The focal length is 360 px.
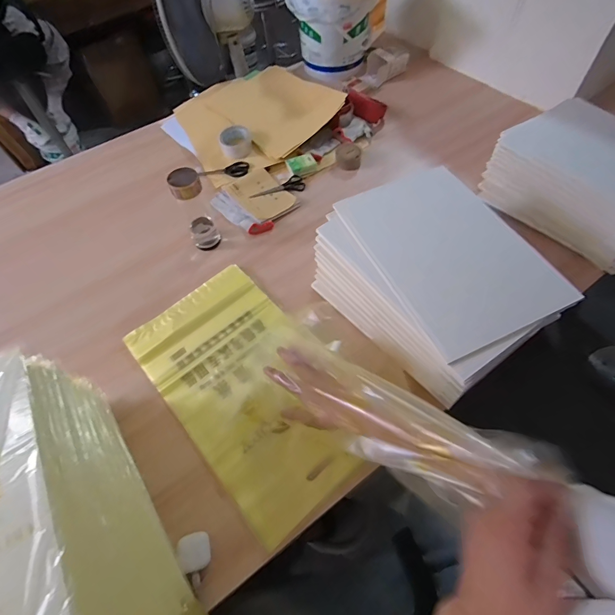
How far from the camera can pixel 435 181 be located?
72.6 cm

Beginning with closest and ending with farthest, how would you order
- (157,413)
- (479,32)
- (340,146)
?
1. (157,413)
2. (340,146)
3. (479,32)

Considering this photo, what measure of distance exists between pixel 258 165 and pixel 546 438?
5.704 ft

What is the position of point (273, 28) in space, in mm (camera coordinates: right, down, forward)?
(-201, -1662, 2129)

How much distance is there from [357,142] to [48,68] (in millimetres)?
1690

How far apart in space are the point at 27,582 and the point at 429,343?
54.5 cm

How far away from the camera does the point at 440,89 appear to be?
1.25 metres

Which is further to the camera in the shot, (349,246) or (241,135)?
(241,135)

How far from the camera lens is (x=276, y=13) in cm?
203.7

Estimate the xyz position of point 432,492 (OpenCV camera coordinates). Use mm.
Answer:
(157, 233, 452)

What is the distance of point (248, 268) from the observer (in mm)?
905

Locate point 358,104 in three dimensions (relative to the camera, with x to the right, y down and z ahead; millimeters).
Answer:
(153, -614, 1080)

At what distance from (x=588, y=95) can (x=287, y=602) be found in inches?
65.46

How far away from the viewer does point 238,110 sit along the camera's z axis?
1.09 m

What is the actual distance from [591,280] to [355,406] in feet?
2.43

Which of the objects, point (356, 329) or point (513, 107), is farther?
point (513, 107)

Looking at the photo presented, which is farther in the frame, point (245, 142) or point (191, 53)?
point (191, 53)

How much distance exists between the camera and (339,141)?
1.05 m

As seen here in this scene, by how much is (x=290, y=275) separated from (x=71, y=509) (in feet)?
2.12

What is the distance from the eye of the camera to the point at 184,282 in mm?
867

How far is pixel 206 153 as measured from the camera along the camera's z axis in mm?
1042

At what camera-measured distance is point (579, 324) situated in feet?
5.39

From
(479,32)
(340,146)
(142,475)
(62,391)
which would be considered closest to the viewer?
(62,391)
